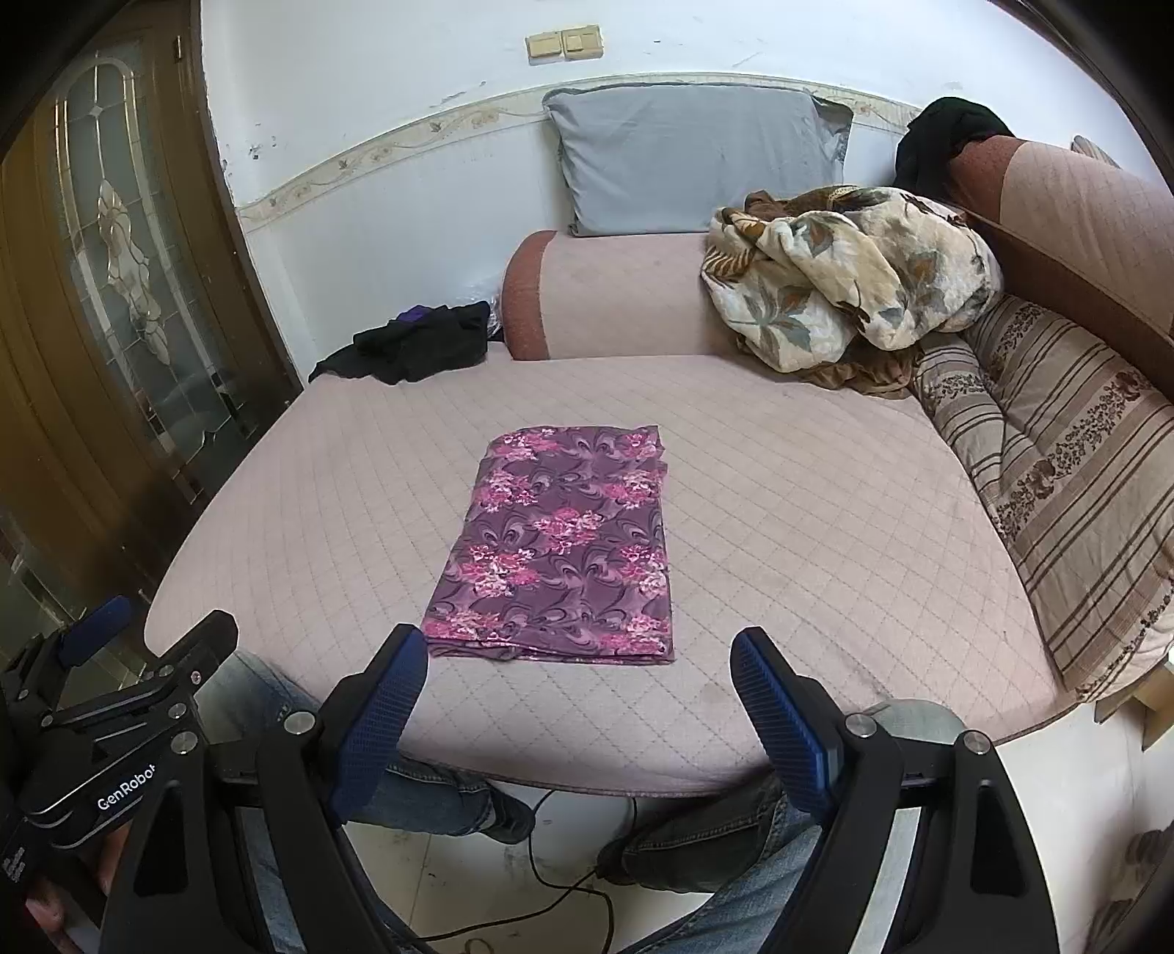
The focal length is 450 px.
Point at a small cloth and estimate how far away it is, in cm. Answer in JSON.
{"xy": [556, 571], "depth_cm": 41.8}
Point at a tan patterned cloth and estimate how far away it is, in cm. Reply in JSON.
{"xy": [886, 266], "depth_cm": 47.9}
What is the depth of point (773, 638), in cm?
36.2
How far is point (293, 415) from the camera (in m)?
0.845
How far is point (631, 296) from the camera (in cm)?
77.5
